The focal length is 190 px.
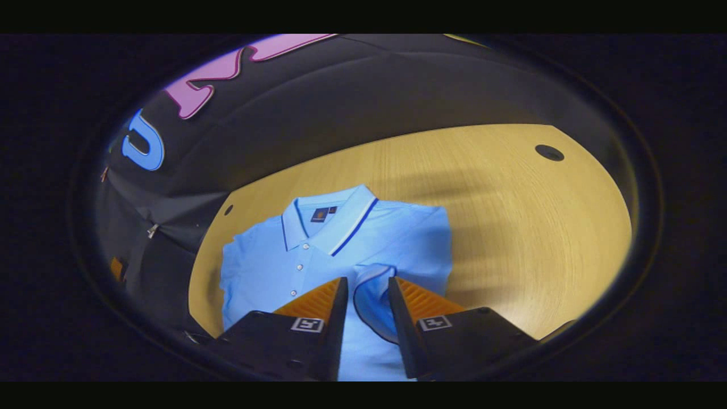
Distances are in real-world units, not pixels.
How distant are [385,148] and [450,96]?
0.192 metres

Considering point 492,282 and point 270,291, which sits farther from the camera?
point 270,291

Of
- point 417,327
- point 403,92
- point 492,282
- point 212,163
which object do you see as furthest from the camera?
point 212,163

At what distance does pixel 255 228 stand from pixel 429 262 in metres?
0.363

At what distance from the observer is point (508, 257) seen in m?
0.144

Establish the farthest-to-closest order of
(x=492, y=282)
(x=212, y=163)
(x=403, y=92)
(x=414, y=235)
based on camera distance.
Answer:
(x=212, y=163) → (x=403, y=92) → (x=414, y=235) → (x=492, y=282)

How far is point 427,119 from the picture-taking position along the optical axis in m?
0.327

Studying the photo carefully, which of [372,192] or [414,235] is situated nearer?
[414,235]

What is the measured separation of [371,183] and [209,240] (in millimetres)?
653

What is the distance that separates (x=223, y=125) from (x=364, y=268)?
0.462 meters

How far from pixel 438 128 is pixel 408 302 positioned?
0.394m

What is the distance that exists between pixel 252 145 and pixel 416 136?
0.405 m

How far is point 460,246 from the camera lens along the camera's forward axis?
179 mm

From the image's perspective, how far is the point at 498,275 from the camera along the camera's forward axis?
139 mm

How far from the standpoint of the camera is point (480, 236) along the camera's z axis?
175 mm

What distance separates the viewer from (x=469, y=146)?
271 millimetres

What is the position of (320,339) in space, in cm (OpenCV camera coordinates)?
(-1.8, 6.1, 5.5)

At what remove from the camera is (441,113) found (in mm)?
306

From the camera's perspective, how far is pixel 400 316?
8.6 centimetres

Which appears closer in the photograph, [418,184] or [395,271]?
[395,271]

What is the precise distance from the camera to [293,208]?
326 mm

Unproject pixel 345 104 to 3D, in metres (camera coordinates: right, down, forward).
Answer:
(-0.036, -0.232, 0.298)

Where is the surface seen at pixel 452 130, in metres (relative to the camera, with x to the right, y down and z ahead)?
(0.188, -0.188, 0.320)
